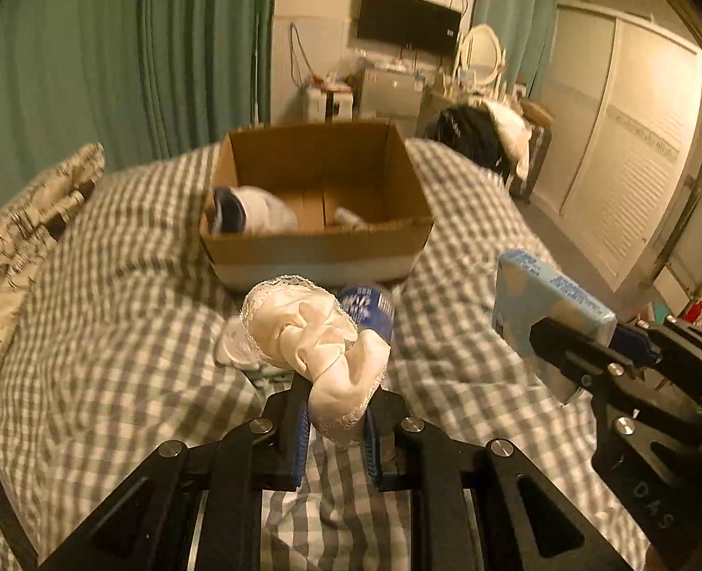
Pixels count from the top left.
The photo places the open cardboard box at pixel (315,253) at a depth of 10.5 in.
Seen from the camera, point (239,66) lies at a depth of 59.9 in.
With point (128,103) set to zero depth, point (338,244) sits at -36.7 in.
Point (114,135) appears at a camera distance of 43.6 in.
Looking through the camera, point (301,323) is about 4.8 in away.
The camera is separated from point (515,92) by 70.7 in.
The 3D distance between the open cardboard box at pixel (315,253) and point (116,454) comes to 9.1 in.
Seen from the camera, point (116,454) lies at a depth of 4.7 in.
